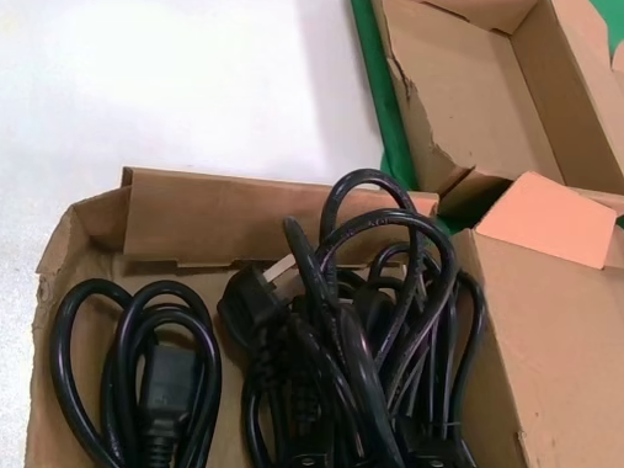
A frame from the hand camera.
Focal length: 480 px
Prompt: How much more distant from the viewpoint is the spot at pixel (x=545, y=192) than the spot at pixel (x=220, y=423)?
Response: Around 8.5cm.

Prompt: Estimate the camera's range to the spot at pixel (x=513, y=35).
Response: Around 50.3cm.

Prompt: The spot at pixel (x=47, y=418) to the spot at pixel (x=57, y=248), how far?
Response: Around 6.6cm.

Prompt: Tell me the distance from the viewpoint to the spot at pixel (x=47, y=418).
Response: Around 16.8cm.

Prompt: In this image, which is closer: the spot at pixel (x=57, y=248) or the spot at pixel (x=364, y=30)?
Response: The spot at pixel (x=57, y=248).

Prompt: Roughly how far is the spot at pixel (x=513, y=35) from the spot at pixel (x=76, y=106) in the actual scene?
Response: Around 43.2cm.

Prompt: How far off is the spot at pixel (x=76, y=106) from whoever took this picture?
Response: Around 28.4cm.

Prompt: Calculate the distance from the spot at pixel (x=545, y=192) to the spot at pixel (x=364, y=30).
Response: Around 20.6cm.

